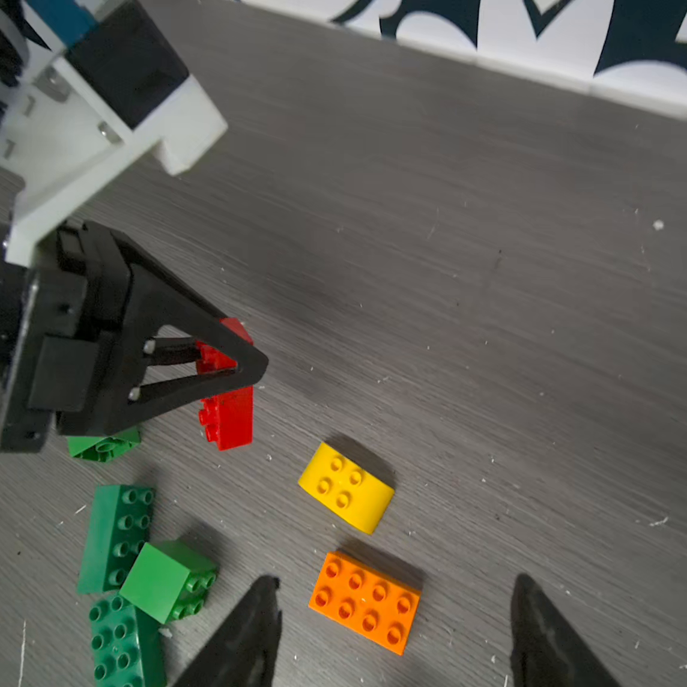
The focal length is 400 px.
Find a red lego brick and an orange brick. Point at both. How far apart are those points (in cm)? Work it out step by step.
Red lego brick: pixel (226, 411), depth ≈ 22.5 cm
Orange brick: pixel (363, 599), depth ≈ 24.6 cm
Offset in the image plane ≈ 13.1 cm
Depth offset = 24.6 − 22.5 = 2.1 cm
Straight-line distance = √(offset in the image plane² + depth offset²) = √(13.1² + 2.1²) = 13.3 cm
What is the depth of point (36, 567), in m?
0.306
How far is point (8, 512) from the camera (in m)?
0.325
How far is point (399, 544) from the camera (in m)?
0.271
